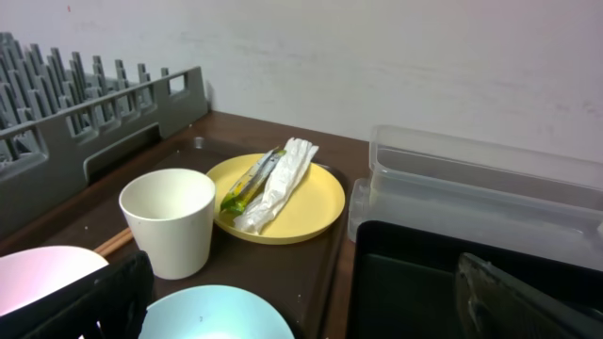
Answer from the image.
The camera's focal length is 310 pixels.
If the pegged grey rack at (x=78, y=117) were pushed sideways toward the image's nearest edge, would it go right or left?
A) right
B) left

B

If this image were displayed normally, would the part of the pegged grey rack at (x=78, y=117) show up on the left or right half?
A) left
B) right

A

